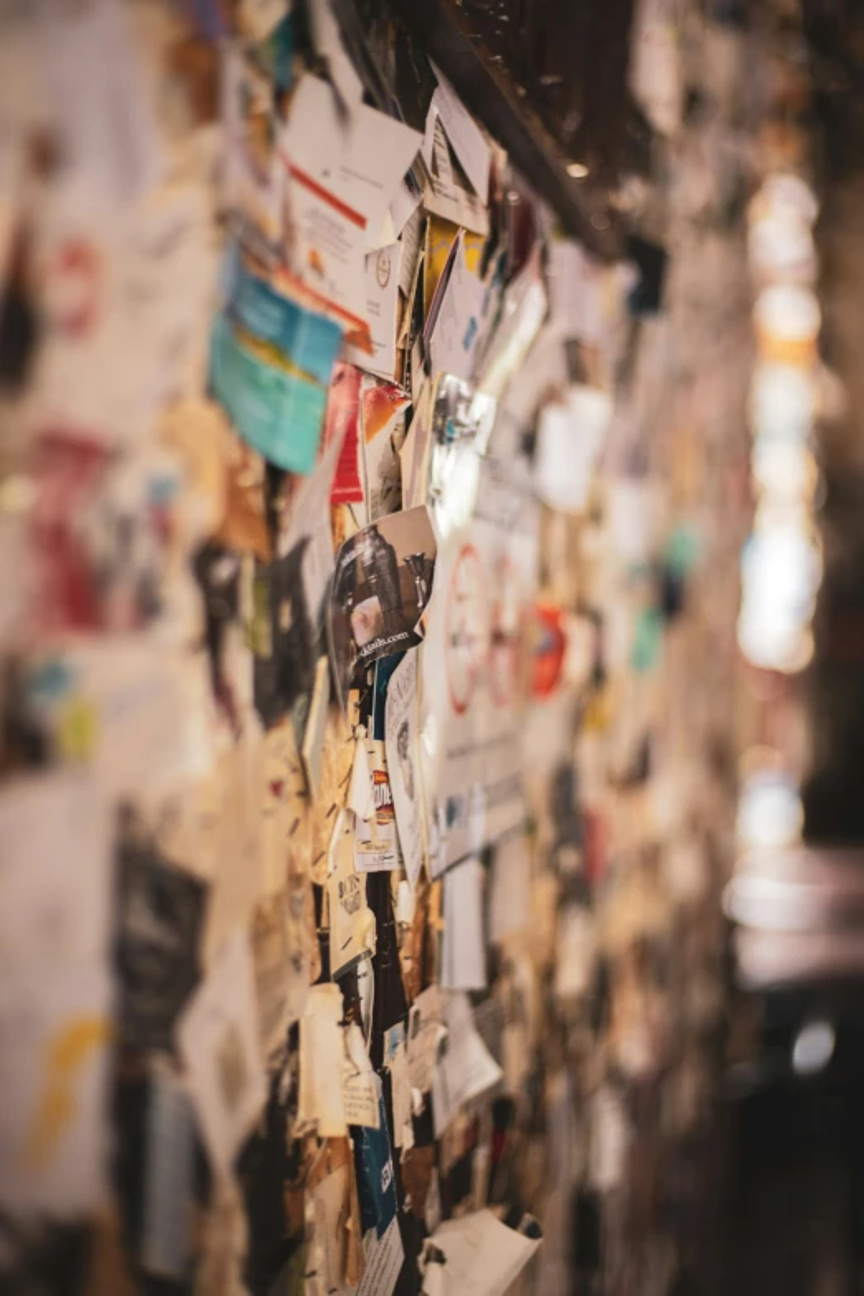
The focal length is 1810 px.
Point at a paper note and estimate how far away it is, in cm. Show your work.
Position in the image: (224, 1051)
Edge pixels: (224, 1174), (237, 929)
Size in pixels = sqrt((237 - 224)^2 + (1174 - 929)^2) = 245 px
Actual size ≈ 11.5 cm
Distance from the camera = focal length * actual size / size in pixels = 1810 * 11.5 / 245 = 85.0 cm
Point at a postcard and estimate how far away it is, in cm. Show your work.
Position in the image: (406, 762)
Edge pixels: (404, 656), (412, 886)
Size in pixels = sqrt((412 - 404)^2 + (886 - 656)^2) = 230 px
Actual size ≈ 13.3 cm
Distance from the camera = focal length * actual size / size in pixels = 1810 * 13.3 / 230 = 104.7 cm
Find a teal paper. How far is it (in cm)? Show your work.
Position in the image: (275, 391)
Edge pixels: (267, 303), (302, 472)
Size in pixels = sqrt((302 - 267)^2 + (472 - 303)^2) = 173 px
Actual size ≈ 8.5 cm
Distance from the camera = focal length * actual size / size in pixels = 1810 * 8.5 / 173 = 88.9 cm
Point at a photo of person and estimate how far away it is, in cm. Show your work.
Position in the image: (381, 591)
Edge pixels: (343, 691), (412, 508)
Size in pixels = sqrt((412 - 343)^2 + (691 - 508)^2) = 196 px
Actual size ≈ 10.7 cm
Distance from the camera = focal length * actual size / size in pixels = 1810 * 10.7 / 196 = 98.8 cm
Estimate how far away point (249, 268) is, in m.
0.869
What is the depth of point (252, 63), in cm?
86.9
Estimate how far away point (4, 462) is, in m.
0.723
